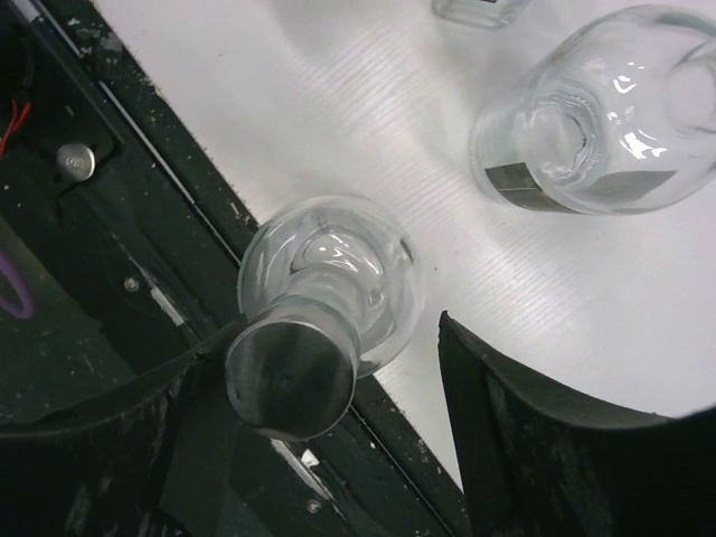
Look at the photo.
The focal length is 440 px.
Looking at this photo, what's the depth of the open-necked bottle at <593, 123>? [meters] Somewhere near 0.179 meters.
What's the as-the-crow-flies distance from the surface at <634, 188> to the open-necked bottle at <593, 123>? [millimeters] Close to 36 millimeters.
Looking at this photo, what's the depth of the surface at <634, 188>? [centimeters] Around 19.0 centimeters.
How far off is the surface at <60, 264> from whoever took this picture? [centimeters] Depth: 34.8 centimeters.
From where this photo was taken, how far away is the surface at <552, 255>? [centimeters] I'd say 34.1 centimeters.
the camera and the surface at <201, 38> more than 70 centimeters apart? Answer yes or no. No.
